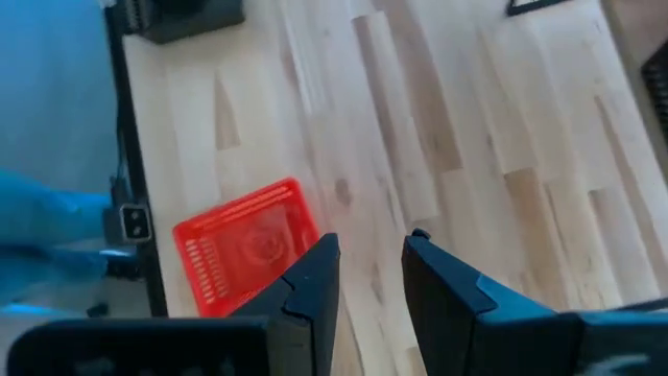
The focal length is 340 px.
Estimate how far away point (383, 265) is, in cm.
41.3
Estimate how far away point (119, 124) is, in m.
0.449
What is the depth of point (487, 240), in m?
0.409
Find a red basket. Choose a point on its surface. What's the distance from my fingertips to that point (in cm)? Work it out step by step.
Where the fingertips would meet: pixel (372, 246), depth ≈ 10.9 cm
Red basket: pixel (244, 240), depth ≈ 42.4 cm
Ahead = object depth − fingertip depth = 42.4 − 10.9 = 31.5 cm
Right of the fingertips ≈ -12.9 cm
Down from the fingertips ≈ 4.6 cm
Straight-line distance = √(ahead² + right² + down²) = √(31.5² + (-12.9)² + 4.6²) = 34.3 cm
